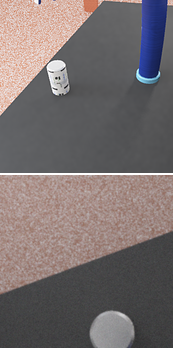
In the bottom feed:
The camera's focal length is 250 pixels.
the point at [82, 289] vs the can at [112, 334] farther: the point at [82, 289]
distance from camera to the point at [107, 330]: 36.3 cm
the point at [40, 220] depth (from camera): 149.5 cm
farther from camera (the point at [124, 270] vs the point at [13, 255]): the point at [13, 255]
